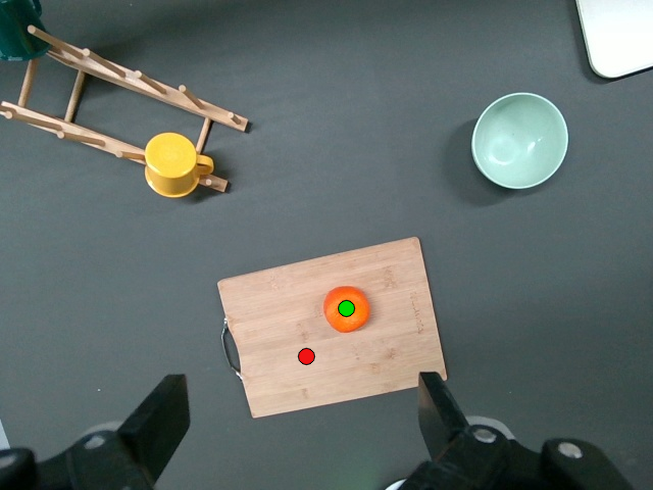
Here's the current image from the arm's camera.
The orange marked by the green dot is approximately 7 centimeters in width.
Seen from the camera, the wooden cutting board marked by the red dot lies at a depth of 65 centimeters.
